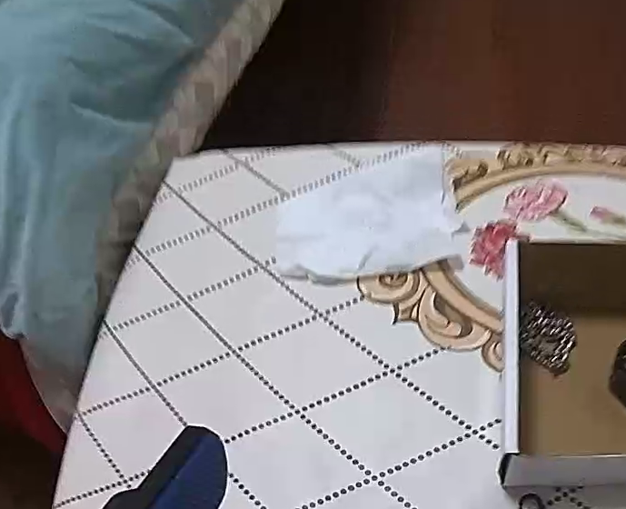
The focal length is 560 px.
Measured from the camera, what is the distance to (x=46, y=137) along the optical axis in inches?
15.09

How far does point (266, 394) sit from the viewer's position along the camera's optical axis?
13.60 inches

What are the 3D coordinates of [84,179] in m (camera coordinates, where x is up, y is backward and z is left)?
(0.057, -0.406, 0.181)

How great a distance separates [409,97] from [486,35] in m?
0.32

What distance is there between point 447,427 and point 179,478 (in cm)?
23.9

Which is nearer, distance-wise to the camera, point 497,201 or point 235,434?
point 235,434

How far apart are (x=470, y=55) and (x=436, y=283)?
3.414ft

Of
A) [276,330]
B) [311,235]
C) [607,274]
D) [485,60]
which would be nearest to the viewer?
[607,274]

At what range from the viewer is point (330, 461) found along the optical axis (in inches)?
12.20

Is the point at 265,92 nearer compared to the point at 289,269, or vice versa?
the point at 289,269

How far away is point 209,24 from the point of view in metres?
0.60

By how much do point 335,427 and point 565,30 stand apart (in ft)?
4.27

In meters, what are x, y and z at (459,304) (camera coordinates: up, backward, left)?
(-0.032, -0.352, -0.094)

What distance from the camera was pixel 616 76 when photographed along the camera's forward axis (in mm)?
1101

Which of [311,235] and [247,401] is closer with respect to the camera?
[247,401]

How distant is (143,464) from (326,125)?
3.075 ft

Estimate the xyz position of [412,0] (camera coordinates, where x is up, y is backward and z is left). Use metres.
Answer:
(0.718, -1.445, -0.248)

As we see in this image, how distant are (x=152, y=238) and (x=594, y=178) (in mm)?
356

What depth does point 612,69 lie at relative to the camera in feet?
3.68

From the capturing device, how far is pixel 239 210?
446 millimetres

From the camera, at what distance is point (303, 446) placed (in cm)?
31.9

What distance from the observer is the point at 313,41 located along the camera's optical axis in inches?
54.84

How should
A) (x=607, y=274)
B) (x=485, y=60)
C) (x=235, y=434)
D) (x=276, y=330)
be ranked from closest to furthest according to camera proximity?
1. (x=607, y=274)
2. (x=235, y=434)
3. (x=276, y=330)
4. (x=485, y=60)
